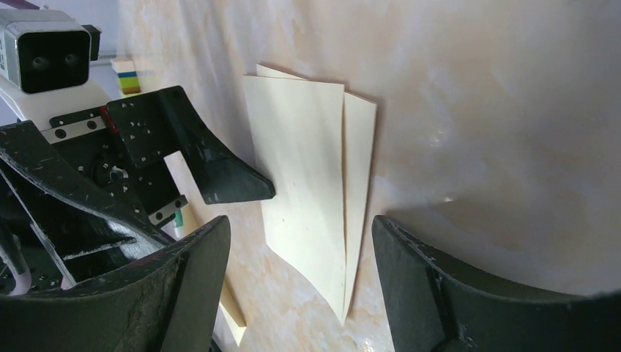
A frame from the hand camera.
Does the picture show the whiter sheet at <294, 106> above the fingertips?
yes
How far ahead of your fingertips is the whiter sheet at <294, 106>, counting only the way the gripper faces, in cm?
7.1 cm
